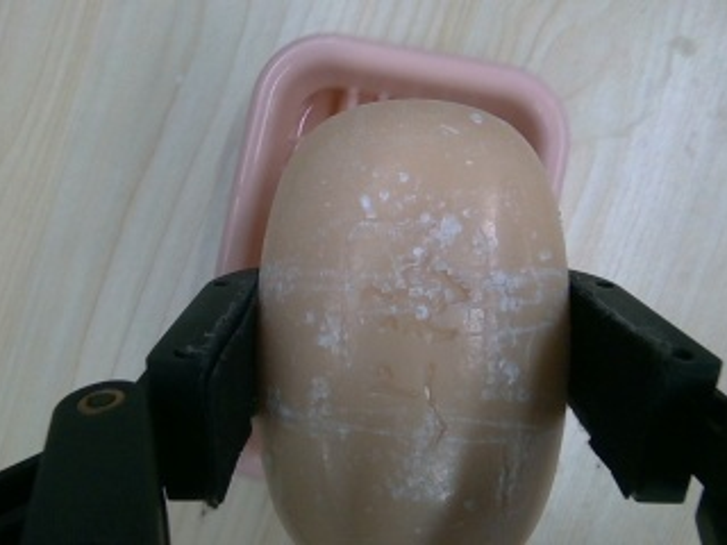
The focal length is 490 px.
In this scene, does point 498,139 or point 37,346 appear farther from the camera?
point 37,346

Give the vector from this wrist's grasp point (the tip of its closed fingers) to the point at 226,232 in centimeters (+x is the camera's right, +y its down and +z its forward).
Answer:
(-4.7, -1.8, 2.2)

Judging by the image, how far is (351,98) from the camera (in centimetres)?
14.1

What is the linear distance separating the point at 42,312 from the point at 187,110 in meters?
0.086

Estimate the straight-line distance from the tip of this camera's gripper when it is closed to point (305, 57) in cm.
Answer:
7.2

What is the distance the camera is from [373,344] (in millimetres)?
76

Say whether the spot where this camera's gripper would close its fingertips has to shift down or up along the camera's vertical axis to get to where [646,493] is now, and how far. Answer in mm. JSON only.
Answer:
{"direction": "down", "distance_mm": 25}

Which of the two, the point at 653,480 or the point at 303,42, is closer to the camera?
the point at 653,480

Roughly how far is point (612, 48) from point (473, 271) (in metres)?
0.122

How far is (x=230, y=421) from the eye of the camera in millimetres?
75

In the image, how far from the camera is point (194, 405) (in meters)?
0.067

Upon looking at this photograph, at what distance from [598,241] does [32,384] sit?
19.7cm

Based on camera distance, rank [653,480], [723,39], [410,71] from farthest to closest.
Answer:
[723,39], [410,71], [653,480]

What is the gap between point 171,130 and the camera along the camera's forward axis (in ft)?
0.538

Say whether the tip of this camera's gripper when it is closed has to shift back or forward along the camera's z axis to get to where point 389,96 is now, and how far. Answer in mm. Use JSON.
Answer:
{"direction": "forward", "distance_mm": 24}

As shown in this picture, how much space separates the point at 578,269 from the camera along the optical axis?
6.21 inches

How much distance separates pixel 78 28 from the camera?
16.5 cm

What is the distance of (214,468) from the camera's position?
6.9cm

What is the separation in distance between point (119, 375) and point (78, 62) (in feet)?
0.352

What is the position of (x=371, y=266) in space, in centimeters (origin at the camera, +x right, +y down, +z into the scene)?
(0.1, -0.1, 7.6)

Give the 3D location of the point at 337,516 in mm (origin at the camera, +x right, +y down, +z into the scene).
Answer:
(-4, 38, 76)

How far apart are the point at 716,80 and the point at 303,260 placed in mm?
153

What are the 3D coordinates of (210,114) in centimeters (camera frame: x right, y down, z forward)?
(-5.1, -5.2, 16.3)

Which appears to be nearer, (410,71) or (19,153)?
(410,71)

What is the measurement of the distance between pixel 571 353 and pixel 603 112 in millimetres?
101

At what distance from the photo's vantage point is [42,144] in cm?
16.7

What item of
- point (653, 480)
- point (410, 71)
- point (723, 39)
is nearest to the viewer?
point (653, 480)
